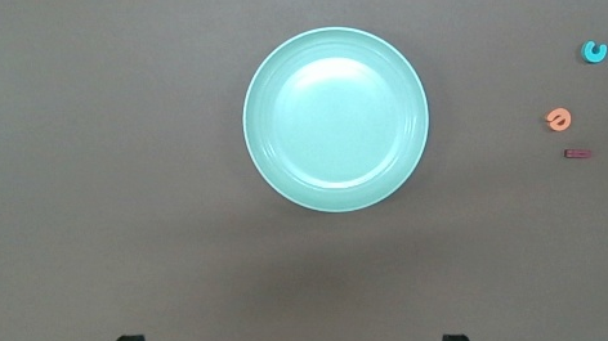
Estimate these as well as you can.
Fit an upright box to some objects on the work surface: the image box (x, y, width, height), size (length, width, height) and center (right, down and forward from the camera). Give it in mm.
mint green plate: [243, 27, 186, 185], [194, 193, 20], [34, -54, 546] mm

